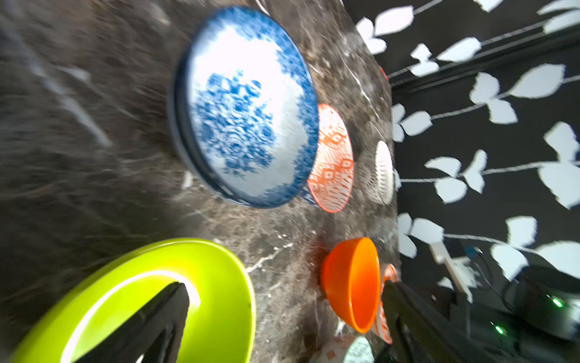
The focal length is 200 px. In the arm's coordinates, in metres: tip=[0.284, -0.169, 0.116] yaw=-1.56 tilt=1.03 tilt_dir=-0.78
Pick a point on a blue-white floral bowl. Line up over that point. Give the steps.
Blue-white floral bowl: at (248, 107)
Where the gripper would land: (211, 269)
Gap right in the image ≈ 0.027 m
Gap up in the image ≈ 0.120 m
Image right, in the arm's axes = (cos(yaw), sin(yaw)) = (cos(-1.56), sin(-1.56)) = (0.011, -1.000)
Image up, in the arm's axes = (-sin(yaw), cos(yaw)) = (1.000, 0.011)
Move = gap right · image right + gap up · image up = 0.027 · (0.011, -1.000) + 0.120 · (1.000, 0.011) = (0.120, -0.026) m
New position = tip + move = (0.284, -0.169) + (0.120, -0.026) = (0.404, -0.195) m
Length of the move = √(0.120² + (-0.026)²) = 0.123 m
Already lined up (within 0.02 m)? 0.123 ≥ 0.02, so no
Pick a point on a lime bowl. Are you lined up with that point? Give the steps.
Lime bowl: at (220, 296)
Where the gripper would land: (211, 269)
Gap right in the image ≈ 0.014 m
Gap up in the image ≈ -0.022 m
Image right, in the arm's axes = (cos(yaw), sin(yaw)) = (cos(-1.56), sin(-1.56)) = (0.011, -1.000)
Image up, in the arm's axes = (-sin(yaw), cos(yaw)) = (1.000, 0.011)
Move = gap right · image right + gap up · image up = 0.014 · (0.011, -1.000) + (-0.022) · (1.000, 0.011) = (-0.022, -0.014) m
New position = tip + move = (0.284, -0.169) + (-0.022, -0.014) = (0.262, -0.183) m
Length of the move = √((-0.022)² + (-0.014)²) = 0.026 m
Lined up (within 0.02 m)? 0.026 ≥ 0.02, so no
